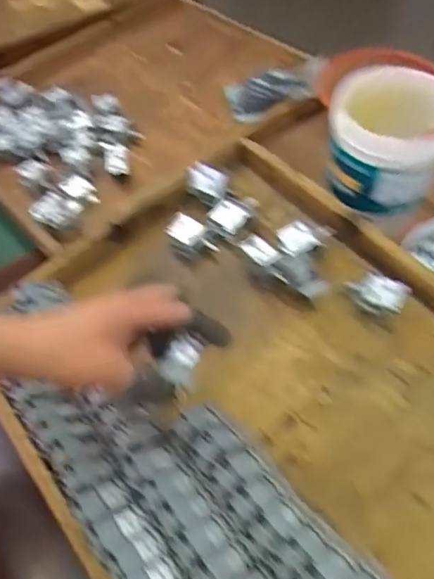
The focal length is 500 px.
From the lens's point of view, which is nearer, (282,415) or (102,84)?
(282,415)

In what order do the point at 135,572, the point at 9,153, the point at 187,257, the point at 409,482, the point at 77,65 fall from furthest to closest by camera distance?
1. the point at 77,65
2. the point at 9,153
3. the point at 187,257
4. the point at 409,482
5. the point at 135,572

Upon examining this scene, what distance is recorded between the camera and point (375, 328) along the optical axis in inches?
18.78

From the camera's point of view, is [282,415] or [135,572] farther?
[282,415]

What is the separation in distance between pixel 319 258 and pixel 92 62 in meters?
0.516

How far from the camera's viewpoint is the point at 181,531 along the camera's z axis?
1.191ft

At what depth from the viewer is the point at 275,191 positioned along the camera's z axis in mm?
561

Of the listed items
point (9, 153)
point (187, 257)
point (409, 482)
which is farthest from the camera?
point (9, 153)

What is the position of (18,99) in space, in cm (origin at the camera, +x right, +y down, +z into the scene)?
(-27.8, -26.6, 70.2)

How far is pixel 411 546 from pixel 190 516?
17.5 centimetres

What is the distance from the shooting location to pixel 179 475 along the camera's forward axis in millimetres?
403

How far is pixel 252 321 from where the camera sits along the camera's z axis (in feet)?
1.649

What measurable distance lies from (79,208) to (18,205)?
0.102m

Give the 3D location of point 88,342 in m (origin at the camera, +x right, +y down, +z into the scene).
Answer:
(-0.086, 0.036, 0.333)

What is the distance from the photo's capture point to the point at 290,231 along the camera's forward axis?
515mm

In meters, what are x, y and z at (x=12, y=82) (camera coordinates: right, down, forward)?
(-0.292, -0.294, 0.713)

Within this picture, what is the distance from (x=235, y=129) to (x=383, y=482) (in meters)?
0.503

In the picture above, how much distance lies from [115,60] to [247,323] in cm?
53.0

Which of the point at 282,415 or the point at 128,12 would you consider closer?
the point at 282,415

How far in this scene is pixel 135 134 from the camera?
686mm

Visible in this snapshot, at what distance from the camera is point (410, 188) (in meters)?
0.504

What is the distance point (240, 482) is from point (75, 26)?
0.750m

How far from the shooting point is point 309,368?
0.468 metres
